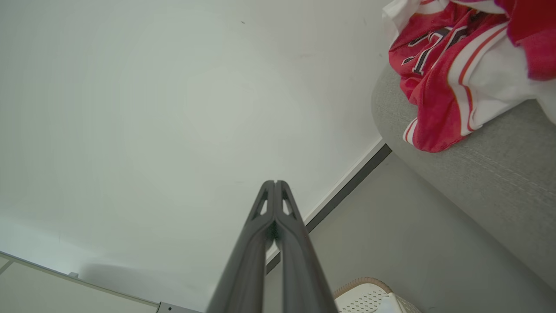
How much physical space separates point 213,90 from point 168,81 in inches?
4.79

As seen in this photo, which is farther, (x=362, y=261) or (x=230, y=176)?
(x=230, y=176)

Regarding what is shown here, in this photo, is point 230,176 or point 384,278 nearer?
point 384,278

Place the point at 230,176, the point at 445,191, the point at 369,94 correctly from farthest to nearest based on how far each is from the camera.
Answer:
1. the point at 230,176
2. the point at 369,94
3. the point at 445,191

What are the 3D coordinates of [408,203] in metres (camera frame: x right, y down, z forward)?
(0.372, 0.083, 0.579)

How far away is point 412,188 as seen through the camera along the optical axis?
58.8 centimetres

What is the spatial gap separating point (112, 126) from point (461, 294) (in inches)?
37.58

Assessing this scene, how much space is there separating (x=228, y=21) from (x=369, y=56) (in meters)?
0.375

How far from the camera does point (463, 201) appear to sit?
232 mm

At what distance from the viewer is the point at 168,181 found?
71.6cm

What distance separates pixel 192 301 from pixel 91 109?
0.970m

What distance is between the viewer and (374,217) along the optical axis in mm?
652

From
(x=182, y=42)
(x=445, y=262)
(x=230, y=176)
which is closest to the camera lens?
(x=445, y=262)

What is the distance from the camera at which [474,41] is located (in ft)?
0.537

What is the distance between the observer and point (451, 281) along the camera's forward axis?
41.0cm

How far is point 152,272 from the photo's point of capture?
938mm

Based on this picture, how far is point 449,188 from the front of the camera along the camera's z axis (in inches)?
9.70

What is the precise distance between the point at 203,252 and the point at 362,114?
0.810 metres

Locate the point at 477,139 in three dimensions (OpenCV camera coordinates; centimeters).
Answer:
(18.6, -3.1, 18.5)

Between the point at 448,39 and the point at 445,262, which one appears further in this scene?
the point at 445,262

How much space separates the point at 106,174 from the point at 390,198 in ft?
3.026

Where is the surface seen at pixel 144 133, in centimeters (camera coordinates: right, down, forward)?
(-39.6, -12.1, 63.1)

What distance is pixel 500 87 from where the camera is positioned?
15.6 cm
